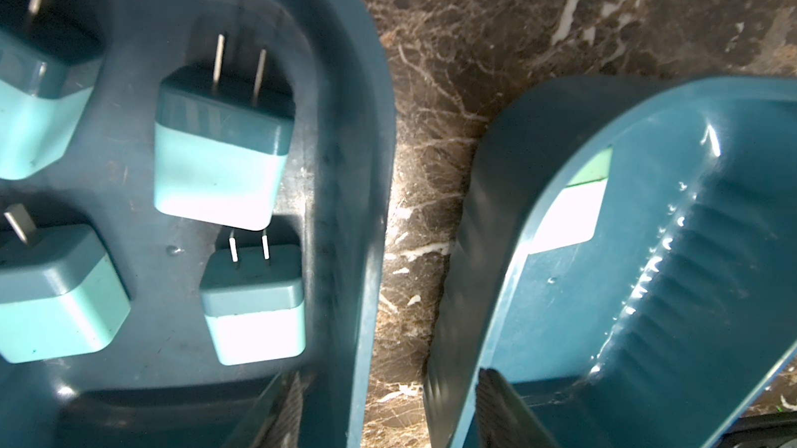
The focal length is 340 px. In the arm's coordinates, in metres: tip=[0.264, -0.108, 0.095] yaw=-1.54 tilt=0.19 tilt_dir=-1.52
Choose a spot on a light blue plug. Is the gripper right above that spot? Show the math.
Light blue plug: pixel (36, 288)
Spot straight below the gripper: (377, 342)
Error right in the image ~ -0.118 m
Error up in the image ~ 0.006 m
Image right, in the arm's axes = (cos(yaw), sin(yaw)) = (cos(-1.54), sin(-1.54)) = (0.031, -1.000)
Image up, in the arm's axes = (-sin(yaw), cos(yaw)) = (1.000, 0.031)
Move = error right * image right + error up * image up = -0.118 * (0.031, -1.000) + 0.006 * (1.000, 0.031) = (0.002, 0.118) m
Target = tip + move = (0.264, -0.108) + (0.002, 0.118) = (0.266, 0.010) m
Length of the move = sqrt(0.002**2 + 0.118**2) = 0.118 m
Lined up (within 0.02 m)? 0.118 >= 0.02, so no
